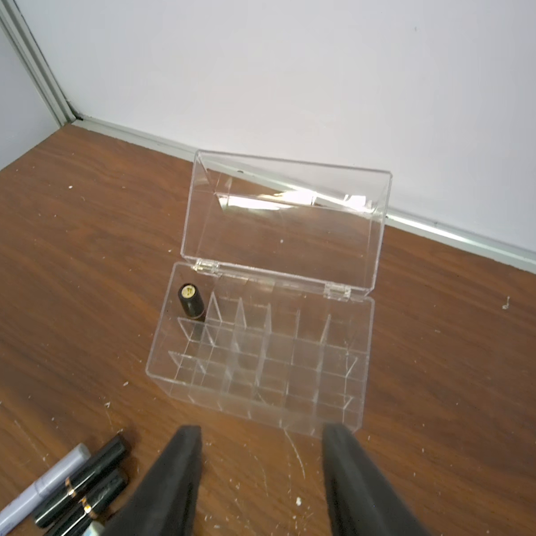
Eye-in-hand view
> Report the distance the organizer at (x=294, y=374) lies ahead of the fingertips along the gripper's heading. (in cm)
approximately 17.8 centimetres
> Sideways adjustment for the organizer at (x=294, y=374)? (in cm)
4.9 centimetres to the right
